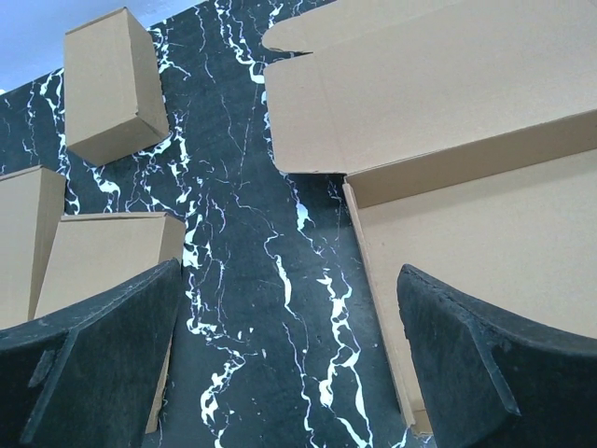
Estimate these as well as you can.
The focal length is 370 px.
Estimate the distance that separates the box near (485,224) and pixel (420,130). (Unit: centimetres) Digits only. 10.1
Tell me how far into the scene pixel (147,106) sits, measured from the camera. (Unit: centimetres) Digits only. 41.3
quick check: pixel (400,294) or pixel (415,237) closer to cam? pixel (400,294)
